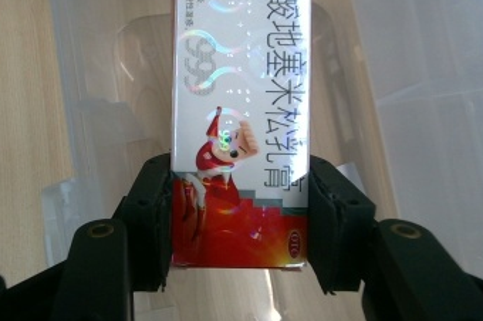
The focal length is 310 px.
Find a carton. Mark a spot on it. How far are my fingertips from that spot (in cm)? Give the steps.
Where the fingertips would meet: pixel (232, 175), depth: about 11.2 cm
Carton: pixel (239, 94), depth: about 8.9 cm
Forward = object depth - fingertip depth = 8.9 - 11.2 = -2.3 cm
Right of the fingertips: about 0.0 cm
Down from the fingertips: about -2.5 cm
Total distance = sqrt(forward^2 + right^2 + down^2) = sqrt((-2.3)^2 + 0.0^2 + (-2.5)^2) = 3.4 cm
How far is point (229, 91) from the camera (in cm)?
8.9
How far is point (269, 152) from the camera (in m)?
0.09
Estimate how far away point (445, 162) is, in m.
0.24
